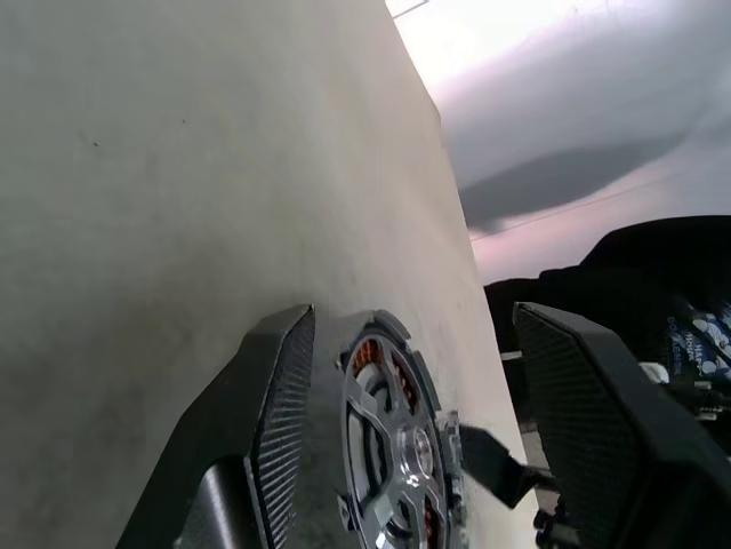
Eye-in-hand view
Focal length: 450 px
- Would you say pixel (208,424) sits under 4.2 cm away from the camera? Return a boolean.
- false
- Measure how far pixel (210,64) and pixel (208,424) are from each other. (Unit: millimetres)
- 122 mm
